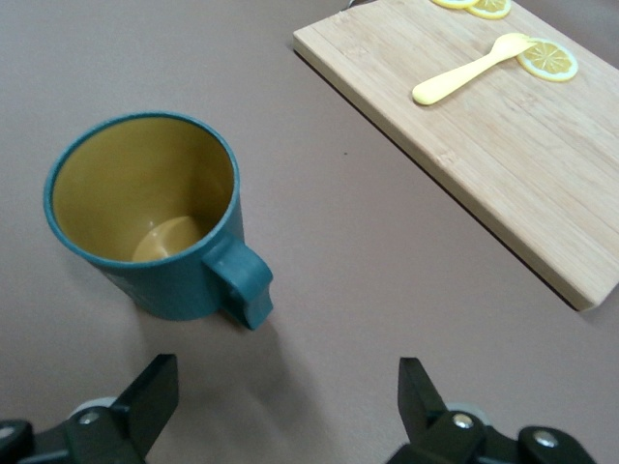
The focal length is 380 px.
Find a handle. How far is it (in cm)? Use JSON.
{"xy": [246, 275], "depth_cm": 16.3}
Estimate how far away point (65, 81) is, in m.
0.32
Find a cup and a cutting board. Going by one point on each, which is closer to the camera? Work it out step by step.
Cup: at (142, 200), depth ≈ 22.6 cm
Cutting board: at (520, 145), depth ≈ 30.5 cm
Compare the depths: 22.6 < 30.5
Closer to the camera: cup
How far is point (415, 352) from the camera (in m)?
0.24
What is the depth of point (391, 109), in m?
0.31
